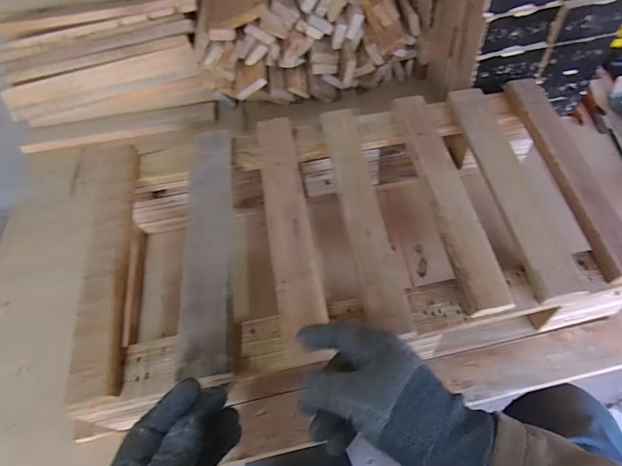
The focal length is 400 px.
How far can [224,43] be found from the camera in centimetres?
69.0

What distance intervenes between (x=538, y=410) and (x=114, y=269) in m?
0.63

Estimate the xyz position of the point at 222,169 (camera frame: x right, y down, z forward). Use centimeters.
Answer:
(-11.3, -8.5, 54.9)

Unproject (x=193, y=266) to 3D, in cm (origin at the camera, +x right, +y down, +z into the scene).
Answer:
(-12.8, 3.7, 47.1)

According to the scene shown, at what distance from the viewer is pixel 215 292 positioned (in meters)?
0.45

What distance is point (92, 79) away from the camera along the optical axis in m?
0.78

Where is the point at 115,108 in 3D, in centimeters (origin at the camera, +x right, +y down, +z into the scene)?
(-36.1, -23.5, 80.3)

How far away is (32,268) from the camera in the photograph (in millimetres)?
642

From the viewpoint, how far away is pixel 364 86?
78.8cm

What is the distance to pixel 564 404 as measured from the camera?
22.30 inches

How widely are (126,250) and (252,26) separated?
17.15 inches

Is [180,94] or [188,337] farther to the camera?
[180,94]

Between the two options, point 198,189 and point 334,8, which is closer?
point 198,189

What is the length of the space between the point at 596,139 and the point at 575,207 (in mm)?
303

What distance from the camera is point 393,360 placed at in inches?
11.71

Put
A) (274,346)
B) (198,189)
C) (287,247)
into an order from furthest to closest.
1. (198,189)
2. (287,247)
3. (274,346)

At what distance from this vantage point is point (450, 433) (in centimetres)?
26.7

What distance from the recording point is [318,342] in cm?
35.7

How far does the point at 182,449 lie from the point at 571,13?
0.69 metres

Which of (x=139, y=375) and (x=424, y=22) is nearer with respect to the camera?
(x=139, y=375)

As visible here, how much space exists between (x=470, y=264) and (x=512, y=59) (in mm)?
355

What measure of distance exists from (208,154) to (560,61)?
1.839 feet

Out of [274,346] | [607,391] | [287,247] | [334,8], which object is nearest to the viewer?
[274,346]
